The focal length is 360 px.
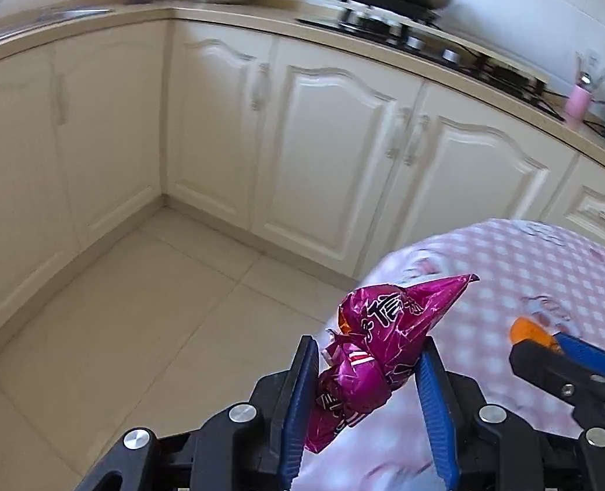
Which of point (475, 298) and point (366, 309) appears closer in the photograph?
point (366, 309)

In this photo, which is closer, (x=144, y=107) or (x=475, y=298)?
(x=475, y=298)

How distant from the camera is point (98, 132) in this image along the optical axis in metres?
0.90

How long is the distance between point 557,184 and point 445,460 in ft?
2.87

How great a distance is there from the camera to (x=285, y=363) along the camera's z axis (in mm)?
966

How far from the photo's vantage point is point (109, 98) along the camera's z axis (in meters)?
0.88

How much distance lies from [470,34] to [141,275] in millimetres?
1404

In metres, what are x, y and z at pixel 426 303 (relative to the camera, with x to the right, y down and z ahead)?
(0.042, 0.020, 0.117)

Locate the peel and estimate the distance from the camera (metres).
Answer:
(529, 329), 0.147 metres

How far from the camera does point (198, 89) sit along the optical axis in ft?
3.35

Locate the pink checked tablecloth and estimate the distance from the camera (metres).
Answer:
[551, 274], 0.301 metres

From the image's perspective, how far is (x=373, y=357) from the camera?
0.362 feet

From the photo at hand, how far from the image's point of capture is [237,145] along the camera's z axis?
3.511 ft

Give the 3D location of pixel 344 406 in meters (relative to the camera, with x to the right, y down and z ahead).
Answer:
(0.012, 0.052, 0.108)

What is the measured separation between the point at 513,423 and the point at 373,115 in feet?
2.82

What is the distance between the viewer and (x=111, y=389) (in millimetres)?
796

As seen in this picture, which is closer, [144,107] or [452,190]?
[452,190]

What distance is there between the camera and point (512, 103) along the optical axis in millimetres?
657

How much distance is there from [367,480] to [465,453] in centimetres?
11.7

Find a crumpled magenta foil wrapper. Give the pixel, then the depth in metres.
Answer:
(382, 350), 0.110 metres
